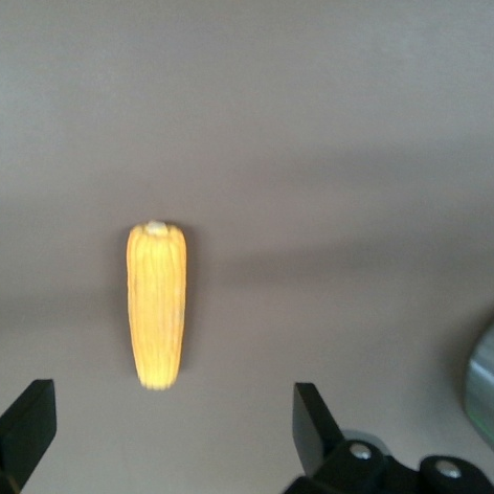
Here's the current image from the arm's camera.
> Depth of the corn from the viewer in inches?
13.4 in.
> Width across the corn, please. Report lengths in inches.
2.0 in.
